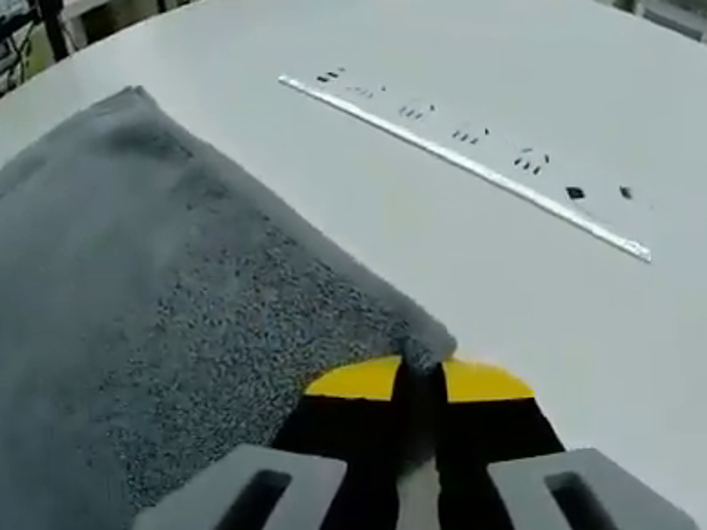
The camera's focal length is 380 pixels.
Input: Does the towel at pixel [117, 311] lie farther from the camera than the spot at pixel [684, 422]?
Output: Yes
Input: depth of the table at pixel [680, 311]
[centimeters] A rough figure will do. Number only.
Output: 12
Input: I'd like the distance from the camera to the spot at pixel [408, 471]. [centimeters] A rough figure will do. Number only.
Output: 11
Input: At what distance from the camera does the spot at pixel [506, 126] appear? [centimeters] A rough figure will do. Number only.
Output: 22
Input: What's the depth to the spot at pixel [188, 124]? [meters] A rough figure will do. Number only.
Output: 0.24
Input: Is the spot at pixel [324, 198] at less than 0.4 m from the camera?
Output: Yes
